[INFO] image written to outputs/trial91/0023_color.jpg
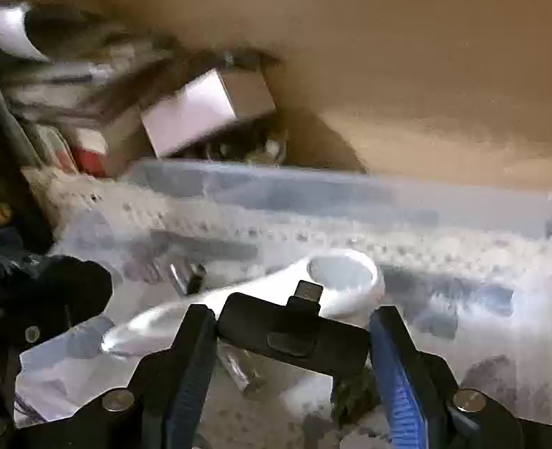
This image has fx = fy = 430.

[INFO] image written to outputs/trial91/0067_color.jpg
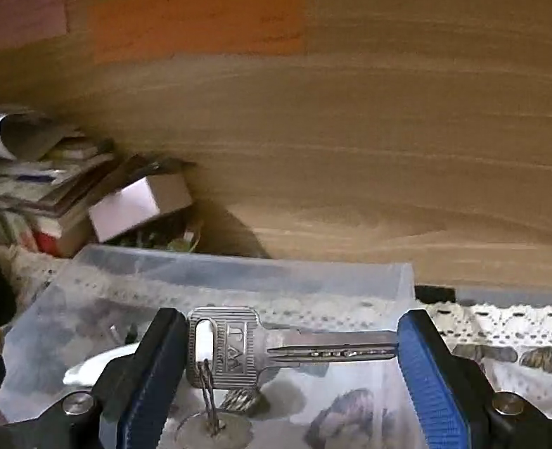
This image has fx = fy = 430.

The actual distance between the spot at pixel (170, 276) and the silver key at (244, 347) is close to 24.0 centimeters.
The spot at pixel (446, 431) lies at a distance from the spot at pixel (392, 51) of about 30.0 centimeters.
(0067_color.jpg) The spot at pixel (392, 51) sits 31.2 centimeters from the camera.
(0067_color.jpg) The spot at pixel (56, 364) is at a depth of 30.8 centimeters.
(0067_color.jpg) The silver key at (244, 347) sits 11.8 centimeters from the camera.
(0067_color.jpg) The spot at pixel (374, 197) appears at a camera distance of 37.8 centimeters.
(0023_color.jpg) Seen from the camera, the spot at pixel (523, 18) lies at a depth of 22.2 centimeters.
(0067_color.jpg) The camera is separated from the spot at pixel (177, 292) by 35.5 centimeters.
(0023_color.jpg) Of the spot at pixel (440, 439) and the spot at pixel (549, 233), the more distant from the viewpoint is the spot at pixel (549, 233).
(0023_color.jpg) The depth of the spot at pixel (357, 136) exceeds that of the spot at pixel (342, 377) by 20.9 centimeters.
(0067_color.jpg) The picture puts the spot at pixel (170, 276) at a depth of 34.4 centimeters.
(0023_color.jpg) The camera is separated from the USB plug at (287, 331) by 11.9 centimeters.
